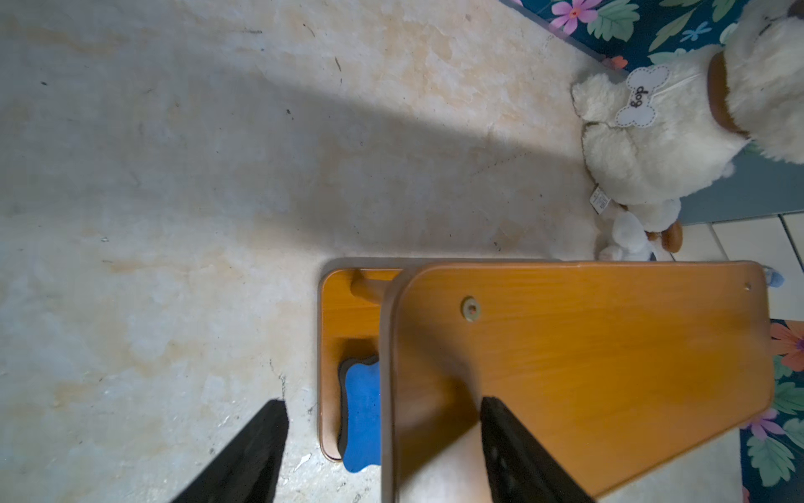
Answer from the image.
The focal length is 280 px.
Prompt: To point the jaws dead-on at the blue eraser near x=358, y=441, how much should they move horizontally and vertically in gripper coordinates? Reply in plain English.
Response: It's 0.021 m to the left and 0.110 m down in the gripper's frame.

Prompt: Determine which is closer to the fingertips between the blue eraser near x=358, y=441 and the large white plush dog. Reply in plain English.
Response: The blue eraser is the closer one.

